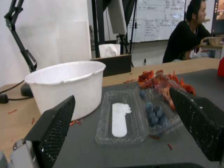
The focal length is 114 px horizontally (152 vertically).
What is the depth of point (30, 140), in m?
0.067
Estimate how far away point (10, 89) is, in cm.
54.3
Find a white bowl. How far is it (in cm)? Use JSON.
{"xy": [67, 82], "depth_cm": 25.1}
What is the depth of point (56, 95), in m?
0.262
